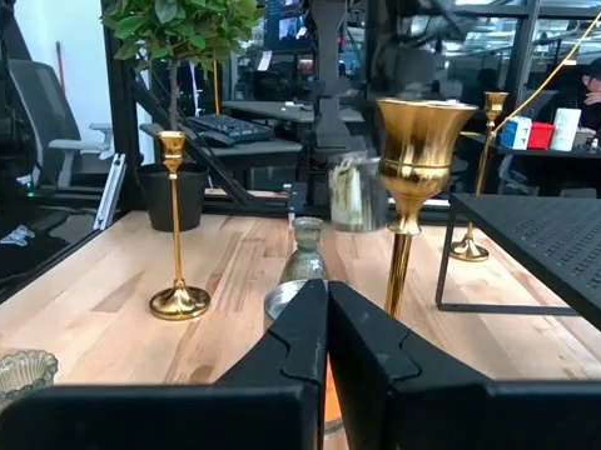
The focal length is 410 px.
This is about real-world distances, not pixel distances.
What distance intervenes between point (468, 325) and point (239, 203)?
47.7cm

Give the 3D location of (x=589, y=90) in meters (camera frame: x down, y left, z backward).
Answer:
(-0.865, -1.855, -2.612)

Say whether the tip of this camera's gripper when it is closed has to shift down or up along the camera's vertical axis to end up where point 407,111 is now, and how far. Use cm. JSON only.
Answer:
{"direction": "up", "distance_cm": 8.0}

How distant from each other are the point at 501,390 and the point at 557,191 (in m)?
2.829

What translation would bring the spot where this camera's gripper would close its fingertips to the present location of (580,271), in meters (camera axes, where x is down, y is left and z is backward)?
(0.012, -0.176, -0.159)

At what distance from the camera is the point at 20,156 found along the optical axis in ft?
2.642

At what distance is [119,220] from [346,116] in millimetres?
446

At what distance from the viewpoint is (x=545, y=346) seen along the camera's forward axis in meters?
0.419

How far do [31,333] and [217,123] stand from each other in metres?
1.017

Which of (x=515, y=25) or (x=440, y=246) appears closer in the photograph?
(x=440, y=246)

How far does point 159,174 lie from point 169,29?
0.237m

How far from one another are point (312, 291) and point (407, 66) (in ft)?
1.427

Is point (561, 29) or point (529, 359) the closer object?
point (529, 359)

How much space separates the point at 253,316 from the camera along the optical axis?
45.1 centimetres

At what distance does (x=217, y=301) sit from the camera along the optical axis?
1.561 ft

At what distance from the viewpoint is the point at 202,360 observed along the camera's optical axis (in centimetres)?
37.6

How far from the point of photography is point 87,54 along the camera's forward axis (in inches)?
114.67

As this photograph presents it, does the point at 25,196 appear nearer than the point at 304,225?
No

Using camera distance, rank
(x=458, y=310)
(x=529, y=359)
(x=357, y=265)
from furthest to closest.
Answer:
(x=357, y=265)
(x=458, y=310)
(x=529, y=359)

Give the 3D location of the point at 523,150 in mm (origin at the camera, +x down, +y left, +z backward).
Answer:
(-406, -1219, -2219)

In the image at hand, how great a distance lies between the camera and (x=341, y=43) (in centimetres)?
70.1

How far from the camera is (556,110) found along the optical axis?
233.8 cm

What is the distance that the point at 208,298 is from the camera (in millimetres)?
473

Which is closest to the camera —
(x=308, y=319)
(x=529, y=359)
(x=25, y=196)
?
(x=308, y=319)

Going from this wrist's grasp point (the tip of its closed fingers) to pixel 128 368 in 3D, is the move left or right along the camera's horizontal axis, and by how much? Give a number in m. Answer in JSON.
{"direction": "left", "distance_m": 0.165}

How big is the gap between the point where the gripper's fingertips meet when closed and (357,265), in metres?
0.489

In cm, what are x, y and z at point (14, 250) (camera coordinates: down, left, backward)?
(3.4, 37.4, -51.9)
